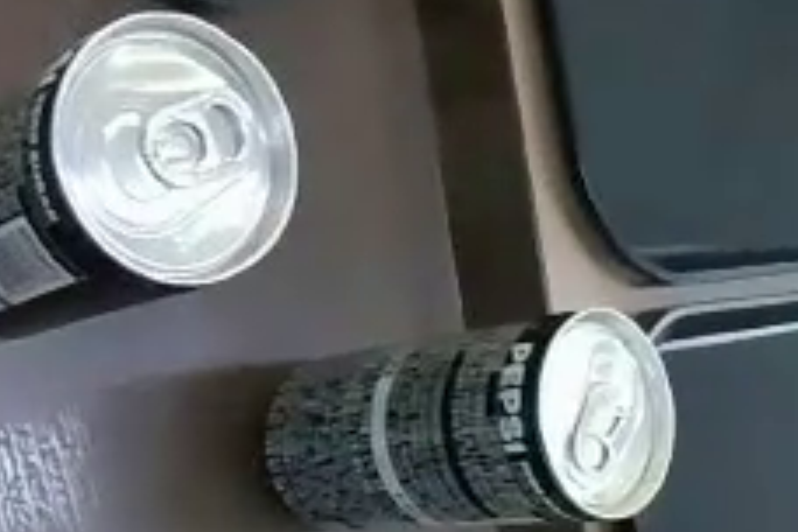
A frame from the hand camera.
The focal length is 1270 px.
[request] At what distance from the camera does the can located at (x=526, y=418) appear? [inches] Round it.
[reply] 11
[request] How wide must the gripper open to fit around the can located at (x=526, y=418)? [inches] Round it.
[reply] 2
